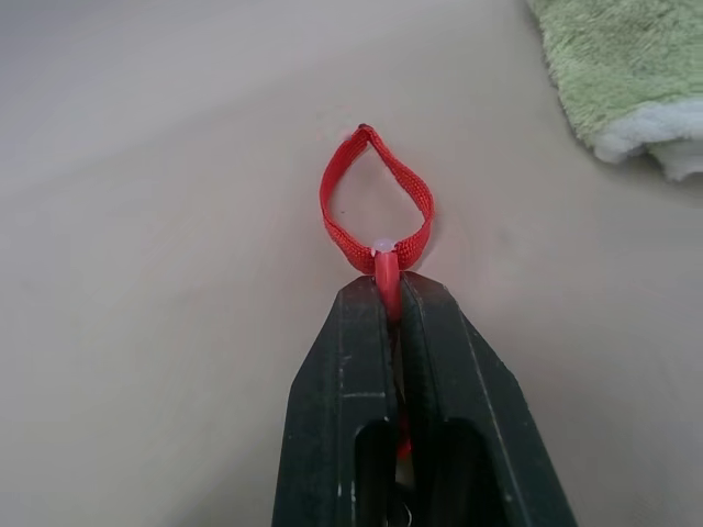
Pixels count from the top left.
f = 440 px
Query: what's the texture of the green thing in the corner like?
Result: it looks soft and fuzzy, with a fluffy pile.
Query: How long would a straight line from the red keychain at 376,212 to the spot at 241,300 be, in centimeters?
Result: 4.3 centimeters
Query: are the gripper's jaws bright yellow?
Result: no, they're a dark, blackish color.
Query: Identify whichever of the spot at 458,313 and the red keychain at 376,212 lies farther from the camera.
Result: the red keychain at 376,212
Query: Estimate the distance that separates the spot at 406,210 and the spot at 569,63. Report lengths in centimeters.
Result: 6.8 centimeters
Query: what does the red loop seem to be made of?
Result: it looks like woven fabric ribbon or strap.
